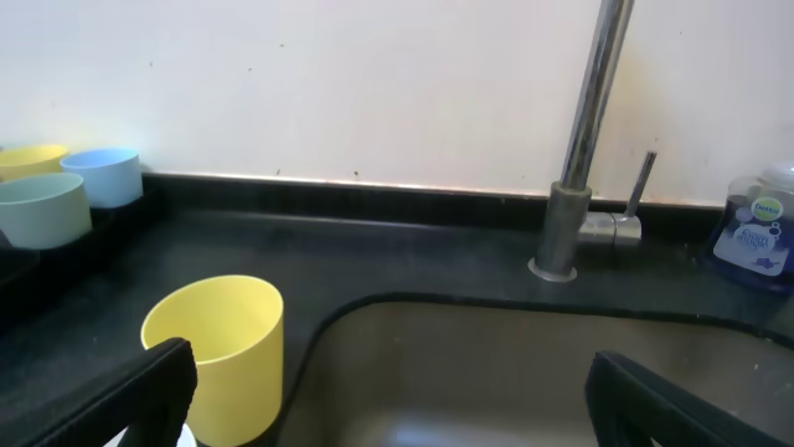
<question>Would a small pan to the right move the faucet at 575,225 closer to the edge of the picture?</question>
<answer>No</answer>
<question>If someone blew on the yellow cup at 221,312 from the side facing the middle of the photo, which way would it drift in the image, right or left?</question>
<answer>Left</answer>
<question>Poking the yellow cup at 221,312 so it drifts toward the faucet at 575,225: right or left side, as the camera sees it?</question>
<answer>Left</answer>
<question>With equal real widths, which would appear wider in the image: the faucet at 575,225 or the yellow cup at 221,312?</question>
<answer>The yellow cup</answer>
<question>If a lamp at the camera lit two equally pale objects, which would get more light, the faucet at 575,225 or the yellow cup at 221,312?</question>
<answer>The yellow cup</answer>
